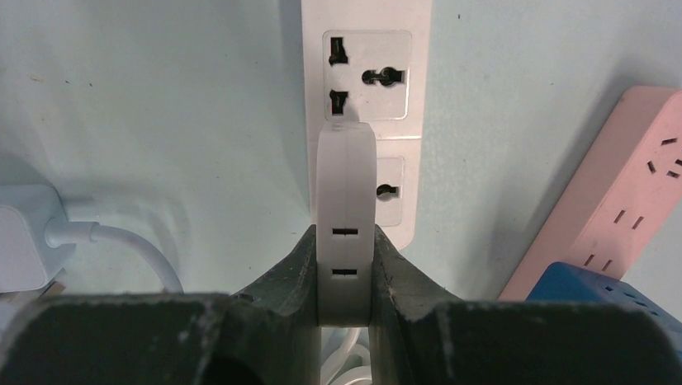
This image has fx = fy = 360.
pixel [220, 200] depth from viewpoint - 7 in
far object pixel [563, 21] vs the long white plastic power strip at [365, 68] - pixel [563, 21]
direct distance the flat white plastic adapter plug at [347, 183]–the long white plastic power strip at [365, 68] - 2 in
